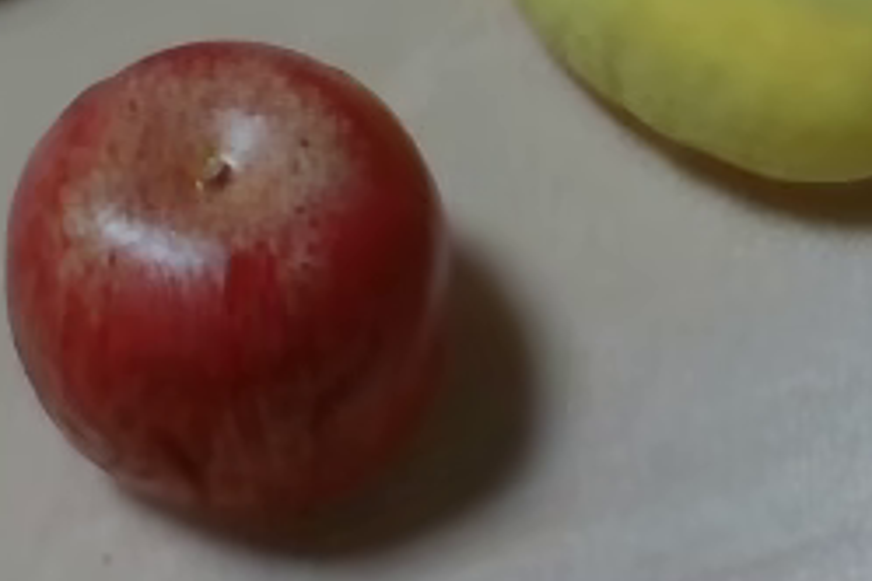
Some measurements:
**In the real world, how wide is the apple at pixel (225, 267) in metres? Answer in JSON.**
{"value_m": 0.069}

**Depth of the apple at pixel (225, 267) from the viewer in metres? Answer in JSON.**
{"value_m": 0.328}

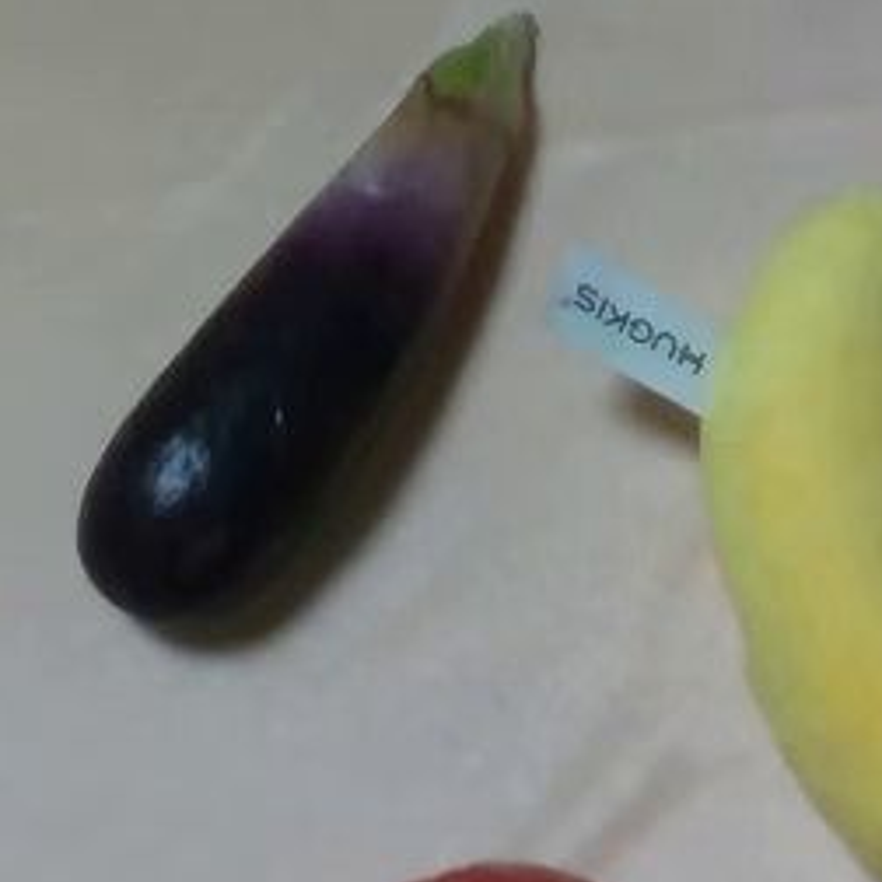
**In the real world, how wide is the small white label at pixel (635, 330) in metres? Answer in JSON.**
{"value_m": 0.018}

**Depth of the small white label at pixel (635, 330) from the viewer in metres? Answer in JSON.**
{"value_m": 0.414}

